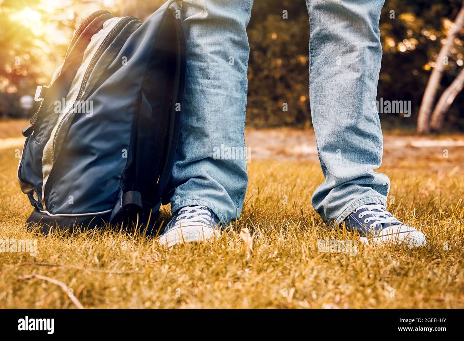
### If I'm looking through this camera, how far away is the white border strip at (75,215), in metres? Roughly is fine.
1.4 m

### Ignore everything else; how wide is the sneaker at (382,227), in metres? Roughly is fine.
0.1 m

